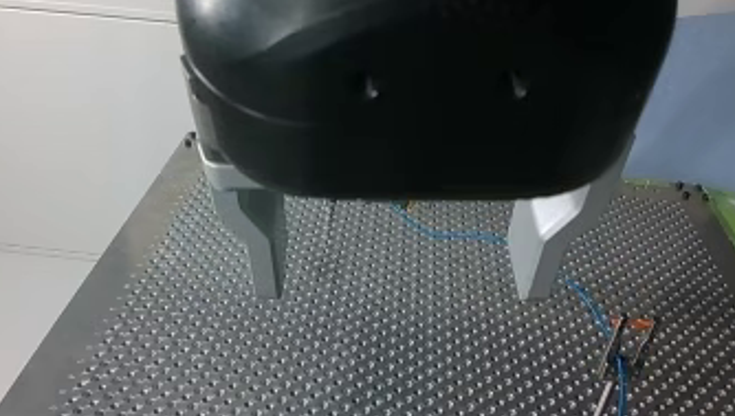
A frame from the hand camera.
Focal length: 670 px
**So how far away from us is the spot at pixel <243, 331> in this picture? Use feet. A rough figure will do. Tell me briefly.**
It's about 2 feet away.

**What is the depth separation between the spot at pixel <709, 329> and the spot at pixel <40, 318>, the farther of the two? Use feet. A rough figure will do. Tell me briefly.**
Around 3 feet deeper.

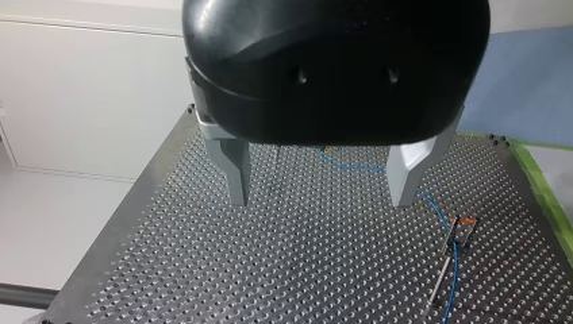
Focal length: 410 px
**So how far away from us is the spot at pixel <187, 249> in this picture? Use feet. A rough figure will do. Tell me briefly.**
It's about 2 feet away.

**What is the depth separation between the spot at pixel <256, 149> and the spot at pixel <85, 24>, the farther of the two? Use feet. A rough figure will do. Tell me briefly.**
Around 2 feet deeper.

